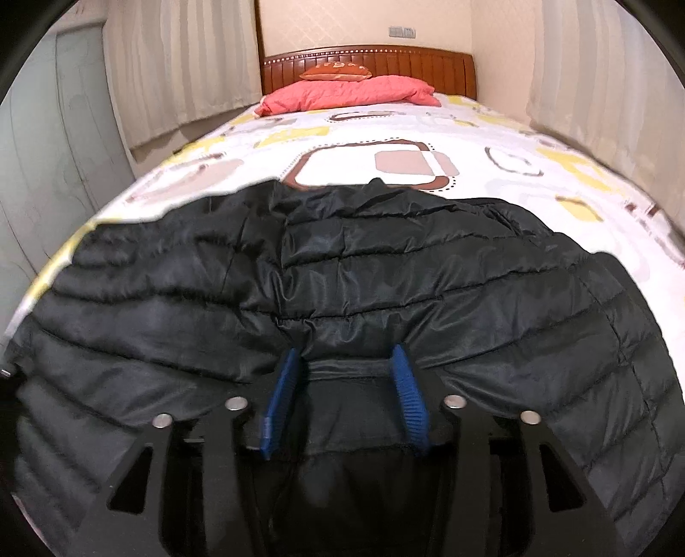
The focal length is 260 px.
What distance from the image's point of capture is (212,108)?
1.333m

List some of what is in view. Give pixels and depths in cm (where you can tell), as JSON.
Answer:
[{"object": "small orange cushion", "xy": [336, 70], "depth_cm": 98.1}, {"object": "black quilted puffer jacket", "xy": [385, 274]}, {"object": "red pillow", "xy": [346, 94], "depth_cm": 95.4}, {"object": "wooden headboard", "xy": [368, 60]}, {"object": "white patterned sheet", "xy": [376, 133], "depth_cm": 48.5}]

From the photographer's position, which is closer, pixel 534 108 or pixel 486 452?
pixel 486 452

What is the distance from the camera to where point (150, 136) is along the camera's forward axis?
1.405 metres

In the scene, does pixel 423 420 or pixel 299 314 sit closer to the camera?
pixel 423 420

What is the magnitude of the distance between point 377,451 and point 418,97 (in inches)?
50.34

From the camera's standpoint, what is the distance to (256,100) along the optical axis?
4.292 ft

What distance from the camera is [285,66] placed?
1.203 m

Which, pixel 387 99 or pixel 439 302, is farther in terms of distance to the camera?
pixel 387 99

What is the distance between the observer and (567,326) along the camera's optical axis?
0.365 ft

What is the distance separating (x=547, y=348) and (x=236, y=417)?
147 millimetres

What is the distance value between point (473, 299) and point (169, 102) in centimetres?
213.0

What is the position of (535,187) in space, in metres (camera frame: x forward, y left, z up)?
(0.291, -0.277, 0.145)

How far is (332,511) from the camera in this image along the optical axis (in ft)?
0.232

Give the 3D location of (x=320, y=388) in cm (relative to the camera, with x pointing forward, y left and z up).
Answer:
(11.1, 1.2, -4.6)

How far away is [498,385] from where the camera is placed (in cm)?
10.3

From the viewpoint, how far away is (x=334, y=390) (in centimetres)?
11.0

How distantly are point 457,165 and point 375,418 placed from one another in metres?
0.366
